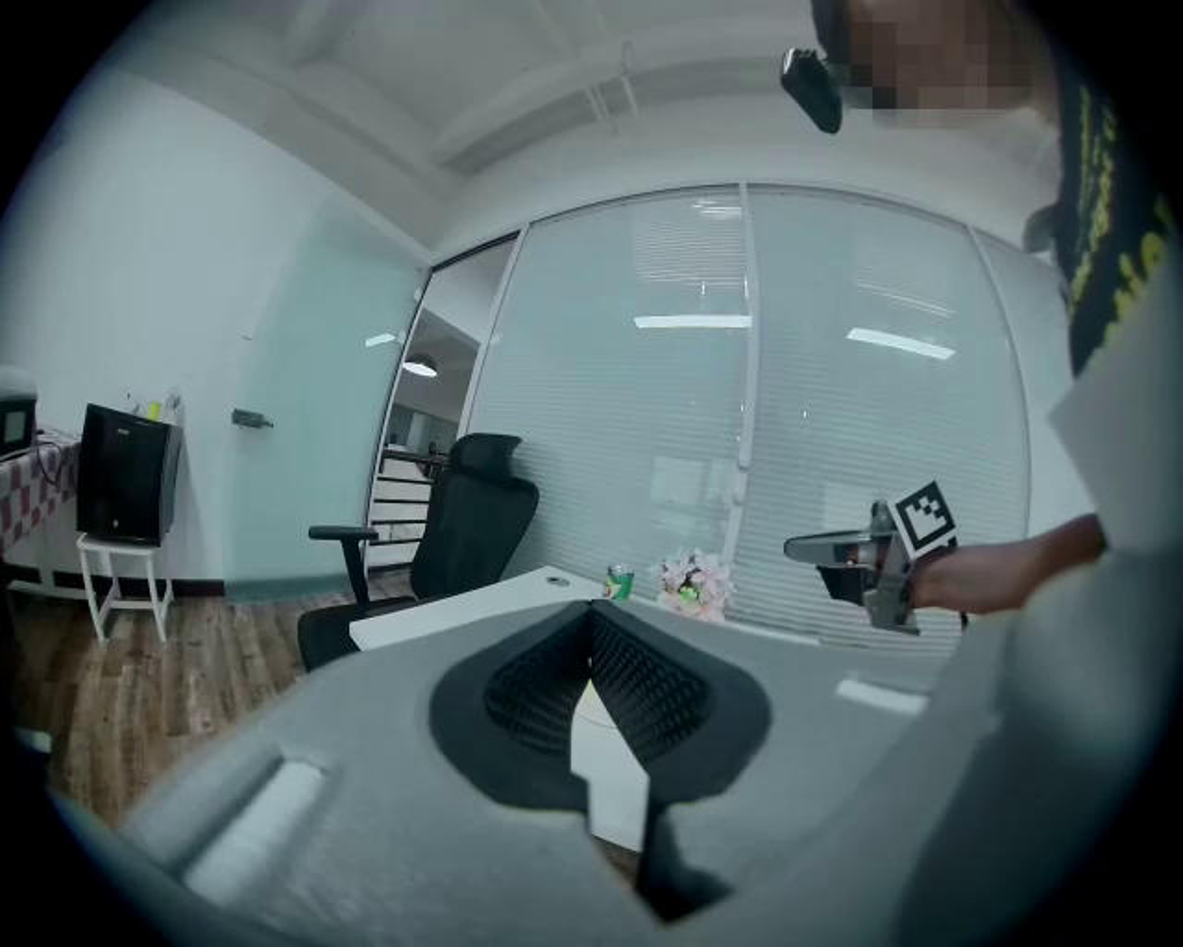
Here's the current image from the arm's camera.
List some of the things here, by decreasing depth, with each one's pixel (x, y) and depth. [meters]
- black office chair: [479, 513], 0.915 m
- green can: [620, 579], 0.619 m
- pink flower bouquet: [699, 585], 0.492 m

